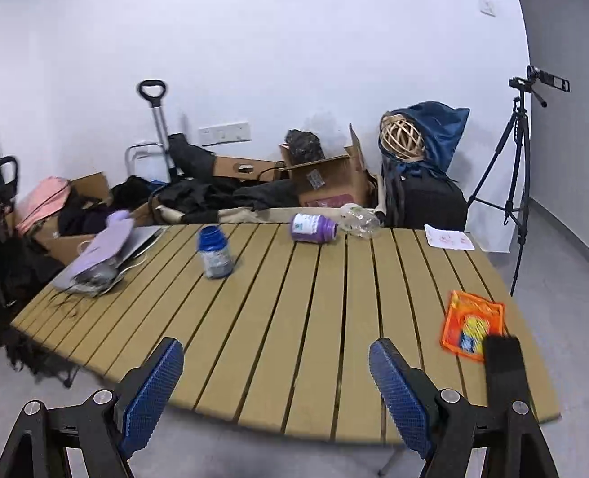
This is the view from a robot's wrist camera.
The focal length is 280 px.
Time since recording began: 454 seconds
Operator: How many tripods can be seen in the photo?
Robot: There is one tripod.
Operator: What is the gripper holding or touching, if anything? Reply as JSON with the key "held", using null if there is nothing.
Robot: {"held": null}
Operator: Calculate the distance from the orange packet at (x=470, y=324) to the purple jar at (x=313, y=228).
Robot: 37.8 cm
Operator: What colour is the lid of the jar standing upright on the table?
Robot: Blue
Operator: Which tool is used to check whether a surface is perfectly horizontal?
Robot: A spirit level
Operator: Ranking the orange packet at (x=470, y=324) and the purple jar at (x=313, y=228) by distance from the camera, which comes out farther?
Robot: the purple jar
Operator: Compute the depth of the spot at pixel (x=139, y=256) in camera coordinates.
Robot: 65.3 cm
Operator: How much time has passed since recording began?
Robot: 454 seconds
